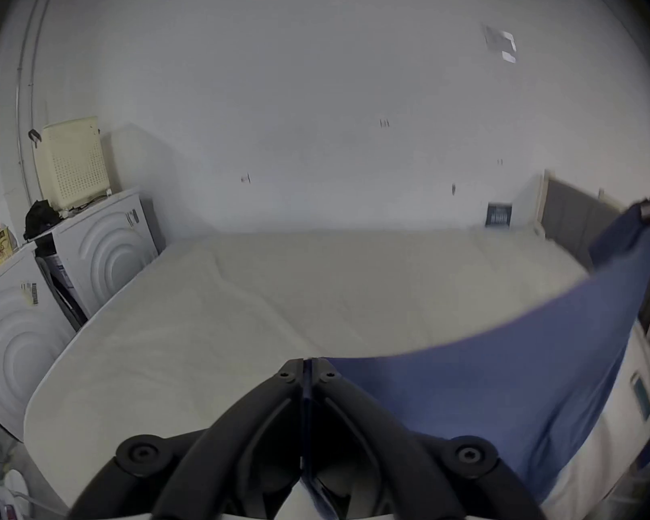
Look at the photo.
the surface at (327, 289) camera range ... 63.4 cm
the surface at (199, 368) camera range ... 40.5 cm
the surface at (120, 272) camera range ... 78.8 cm
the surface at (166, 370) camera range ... 38.5 cm
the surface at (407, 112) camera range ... 82.0 cm
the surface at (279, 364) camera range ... 42.5 cm
